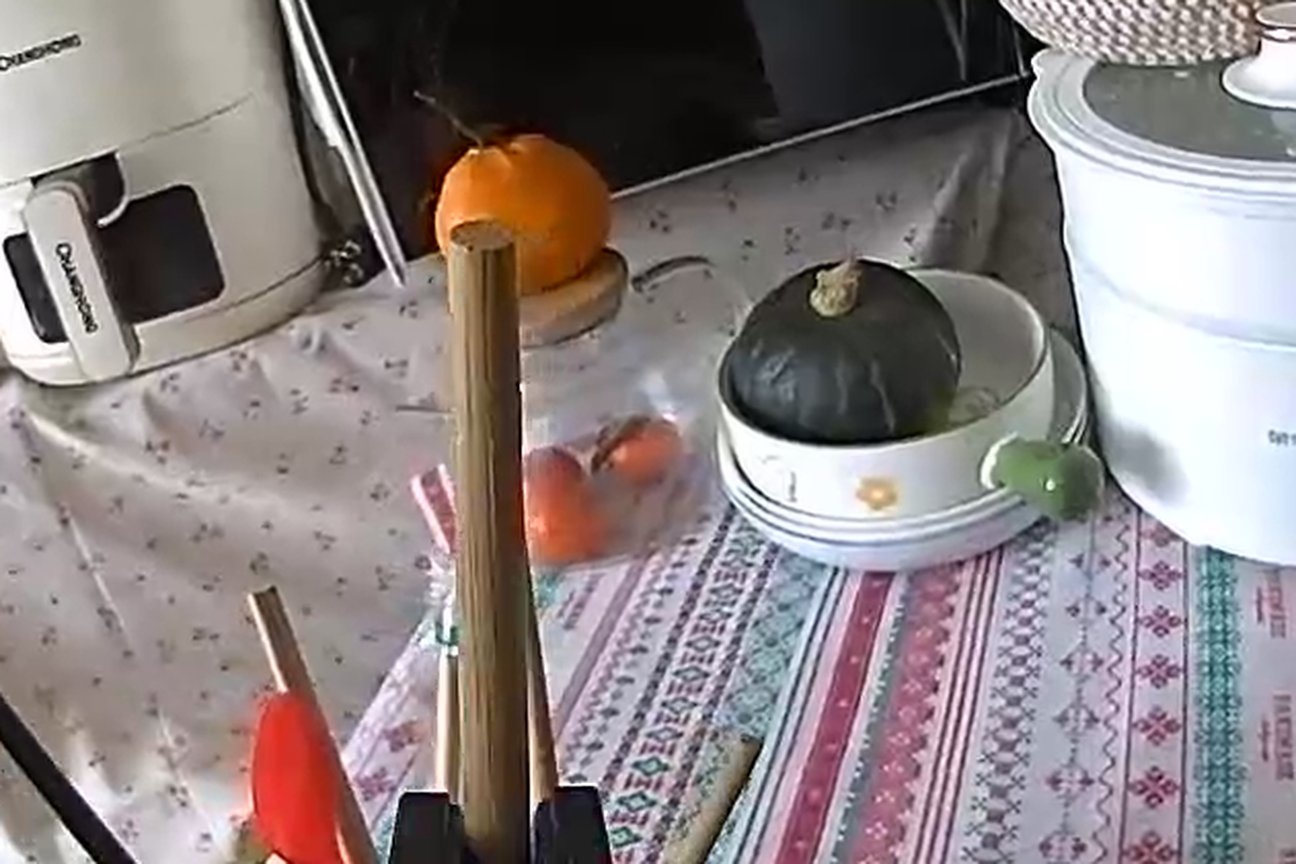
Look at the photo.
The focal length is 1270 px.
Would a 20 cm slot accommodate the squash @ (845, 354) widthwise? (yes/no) Yes
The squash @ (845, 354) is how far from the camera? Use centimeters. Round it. ~51 cm
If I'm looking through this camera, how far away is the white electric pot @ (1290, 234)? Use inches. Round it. ~14 in
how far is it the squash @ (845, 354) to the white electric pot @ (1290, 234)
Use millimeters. ~198 mm
